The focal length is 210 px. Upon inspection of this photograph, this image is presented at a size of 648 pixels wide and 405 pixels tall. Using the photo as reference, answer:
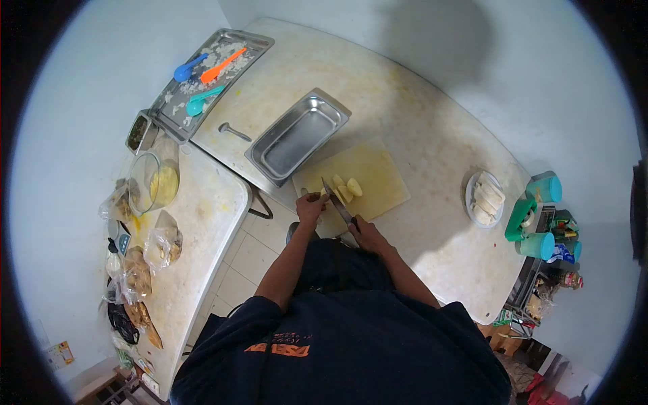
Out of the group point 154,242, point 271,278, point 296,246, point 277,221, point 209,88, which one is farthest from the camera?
point 277,221

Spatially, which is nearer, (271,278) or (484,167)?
(271,278)

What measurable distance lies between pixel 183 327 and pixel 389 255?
912mm

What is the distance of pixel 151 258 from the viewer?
58.3 centimetres

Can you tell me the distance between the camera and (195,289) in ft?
2.19

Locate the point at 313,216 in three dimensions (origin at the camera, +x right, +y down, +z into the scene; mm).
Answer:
(-41, 13, 553)

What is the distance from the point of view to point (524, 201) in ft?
2.18

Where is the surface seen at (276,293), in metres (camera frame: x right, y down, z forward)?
(-0.102, 0.164, 0.380)

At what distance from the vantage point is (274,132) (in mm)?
664

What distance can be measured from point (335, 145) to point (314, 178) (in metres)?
0.13

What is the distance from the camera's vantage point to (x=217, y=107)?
0.70m

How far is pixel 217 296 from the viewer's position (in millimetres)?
1393

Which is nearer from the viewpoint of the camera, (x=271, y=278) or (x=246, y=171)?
(x=271, y=278)

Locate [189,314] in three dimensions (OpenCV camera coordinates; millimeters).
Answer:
(-589, 440, 657)

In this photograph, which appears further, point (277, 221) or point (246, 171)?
point (277, 221)

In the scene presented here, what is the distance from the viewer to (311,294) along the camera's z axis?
0.40 meters

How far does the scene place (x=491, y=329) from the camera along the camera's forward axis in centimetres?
121.7

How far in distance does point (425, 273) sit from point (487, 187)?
1.348 feet

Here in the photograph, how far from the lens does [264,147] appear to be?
665 millimetres

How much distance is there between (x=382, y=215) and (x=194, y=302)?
2.669 ft

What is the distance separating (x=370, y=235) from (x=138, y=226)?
1.08m

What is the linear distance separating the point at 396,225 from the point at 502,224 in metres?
0.53

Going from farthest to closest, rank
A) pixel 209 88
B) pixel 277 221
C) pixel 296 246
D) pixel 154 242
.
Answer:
pixel 277 221 → pixel 209 88 → pixel 154 242 → pixel 296 246
